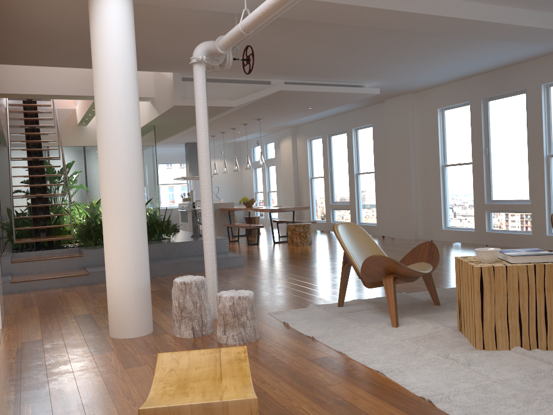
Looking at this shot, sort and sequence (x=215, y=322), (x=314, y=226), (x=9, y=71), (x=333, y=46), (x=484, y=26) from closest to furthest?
(x=215, y=322) < (x=484, y=26) < (x=333, y=46) < (x=9, y=71) < (x=314, y=226)

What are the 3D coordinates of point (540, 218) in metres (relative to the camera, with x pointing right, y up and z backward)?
(3.78, -0.16, -7.62)

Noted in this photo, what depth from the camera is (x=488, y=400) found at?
2472 mm

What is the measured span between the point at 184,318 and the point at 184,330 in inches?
3.4

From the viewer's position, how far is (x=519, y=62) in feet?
25.2

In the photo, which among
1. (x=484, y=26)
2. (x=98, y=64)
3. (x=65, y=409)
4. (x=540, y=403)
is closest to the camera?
(x=540, y=403)

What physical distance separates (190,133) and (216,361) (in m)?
11.1

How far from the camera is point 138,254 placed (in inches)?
155

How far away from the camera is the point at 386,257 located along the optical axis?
3798mm

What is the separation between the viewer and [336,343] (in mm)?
3518

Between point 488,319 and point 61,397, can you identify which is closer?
point 61,397

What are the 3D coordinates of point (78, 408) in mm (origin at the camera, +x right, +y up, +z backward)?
(-989, -1004, -2625)

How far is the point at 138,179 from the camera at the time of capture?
3.97 m

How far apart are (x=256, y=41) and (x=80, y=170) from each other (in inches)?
288

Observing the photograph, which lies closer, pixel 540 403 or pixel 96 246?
pixel 540 403

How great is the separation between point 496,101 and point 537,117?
0.86 m

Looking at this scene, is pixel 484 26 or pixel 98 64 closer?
pixel 98 64

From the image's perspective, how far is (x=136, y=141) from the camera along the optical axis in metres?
3.96

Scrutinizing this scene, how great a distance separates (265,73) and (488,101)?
362 cm

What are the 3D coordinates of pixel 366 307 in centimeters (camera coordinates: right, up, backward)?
(77, -85, -452)

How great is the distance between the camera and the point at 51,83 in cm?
752

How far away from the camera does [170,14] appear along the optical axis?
4877mm

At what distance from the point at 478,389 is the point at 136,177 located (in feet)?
8.81
